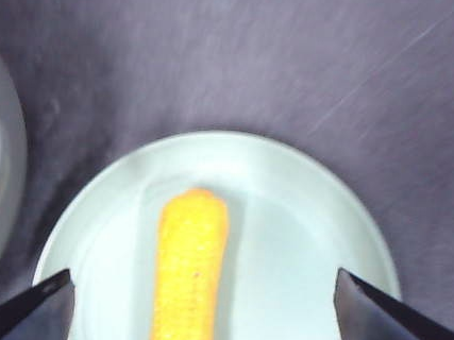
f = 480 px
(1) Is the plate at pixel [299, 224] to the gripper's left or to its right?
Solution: The answer is right.
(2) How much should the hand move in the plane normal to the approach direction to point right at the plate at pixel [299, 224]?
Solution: Shift 2.3in right and 2.1in down.
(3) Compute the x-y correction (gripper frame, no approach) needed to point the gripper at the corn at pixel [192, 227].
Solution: Move 0.2in left and 1.6in down.
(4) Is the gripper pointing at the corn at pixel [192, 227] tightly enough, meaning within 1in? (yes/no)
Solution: no
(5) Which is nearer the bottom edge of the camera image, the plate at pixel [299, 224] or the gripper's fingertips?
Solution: The gripper's fingertips are nearer the bottom of the camera image than the plate at pixel [299, 224].
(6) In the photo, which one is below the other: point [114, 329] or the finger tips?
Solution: In the photo, point [114, 329] is below the finger tips.
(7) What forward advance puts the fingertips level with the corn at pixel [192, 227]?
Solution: 4.6in forward.
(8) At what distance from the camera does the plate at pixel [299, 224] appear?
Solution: 11.4in.
